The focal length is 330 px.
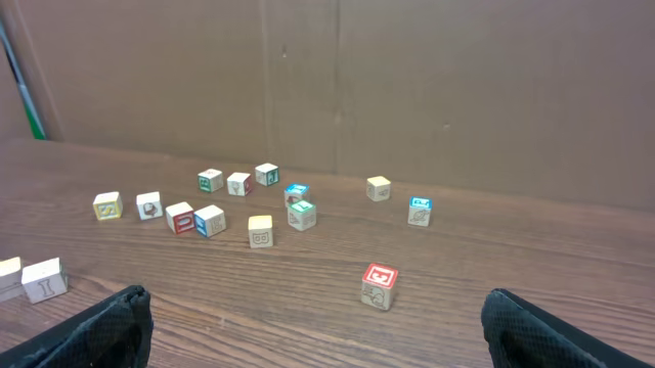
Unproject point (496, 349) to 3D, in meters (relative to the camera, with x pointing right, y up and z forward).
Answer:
(0.046, -0.045, 0.089)

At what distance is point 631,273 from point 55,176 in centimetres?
93.1

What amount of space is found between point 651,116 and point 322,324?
1.816 ft

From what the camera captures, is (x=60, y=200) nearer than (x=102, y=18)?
Yes

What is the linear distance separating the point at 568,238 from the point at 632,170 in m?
0.18

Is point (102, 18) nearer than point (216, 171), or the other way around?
point (216, 171)

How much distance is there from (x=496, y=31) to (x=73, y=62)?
2.972 ft

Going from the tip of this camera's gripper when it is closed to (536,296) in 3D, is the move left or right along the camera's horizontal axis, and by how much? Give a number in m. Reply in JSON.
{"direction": "right", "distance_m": 0.229}

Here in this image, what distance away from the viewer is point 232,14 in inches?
23.46

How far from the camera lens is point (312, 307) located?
0.34 m

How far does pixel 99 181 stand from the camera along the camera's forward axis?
62.2 cm

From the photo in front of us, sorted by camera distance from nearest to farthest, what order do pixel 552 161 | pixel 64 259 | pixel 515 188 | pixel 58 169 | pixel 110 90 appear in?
1. pixel 64 259
2. pixel 552 161
3. pixel 515 188
4. pixel 58 169
5. pixel 110 90

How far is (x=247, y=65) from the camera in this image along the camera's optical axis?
628mm

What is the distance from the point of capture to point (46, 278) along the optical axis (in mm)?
339

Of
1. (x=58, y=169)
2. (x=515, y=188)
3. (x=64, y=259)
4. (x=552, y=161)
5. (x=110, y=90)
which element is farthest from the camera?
(x=110, y=90)

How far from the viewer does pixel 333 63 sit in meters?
0.58

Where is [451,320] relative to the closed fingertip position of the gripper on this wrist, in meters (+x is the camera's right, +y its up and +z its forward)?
(0.126, -0.101, 0.231)

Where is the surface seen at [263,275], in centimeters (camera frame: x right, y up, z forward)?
(-7.1, -10.7, 38.4)

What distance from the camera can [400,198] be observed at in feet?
1.85

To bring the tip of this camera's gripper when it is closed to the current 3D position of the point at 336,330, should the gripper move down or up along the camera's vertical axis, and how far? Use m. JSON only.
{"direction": "down", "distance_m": 0.105}

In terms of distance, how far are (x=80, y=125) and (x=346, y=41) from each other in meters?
0.75

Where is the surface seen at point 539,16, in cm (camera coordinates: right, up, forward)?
(30.7, 23.7, 46.8)

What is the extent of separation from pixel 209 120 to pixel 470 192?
542 millimetres

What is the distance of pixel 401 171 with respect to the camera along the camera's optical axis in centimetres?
62.5

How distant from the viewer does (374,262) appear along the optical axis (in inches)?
16.12

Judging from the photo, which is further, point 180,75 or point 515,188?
point 180,75

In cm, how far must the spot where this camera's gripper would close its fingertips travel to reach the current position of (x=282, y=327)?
24.9
